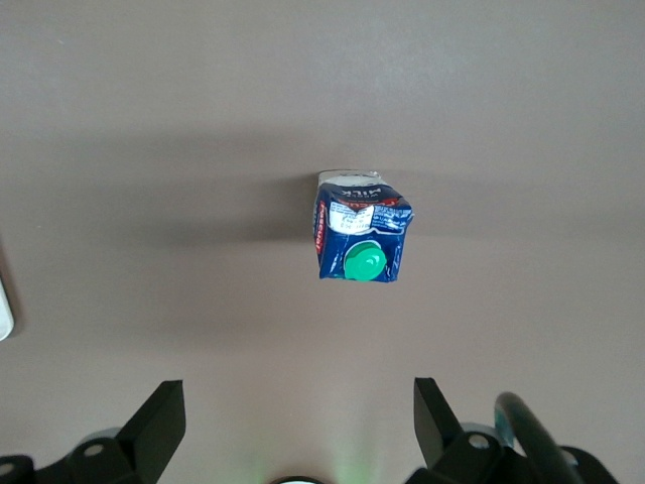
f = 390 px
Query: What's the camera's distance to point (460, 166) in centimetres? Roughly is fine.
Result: 47
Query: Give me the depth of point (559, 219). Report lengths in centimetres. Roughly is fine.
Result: 50
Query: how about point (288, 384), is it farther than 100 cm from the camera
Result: nope
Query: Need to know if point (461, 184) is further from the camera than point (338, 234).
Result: yep
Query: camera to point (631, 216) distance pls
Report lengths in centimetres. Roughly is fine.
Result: 50
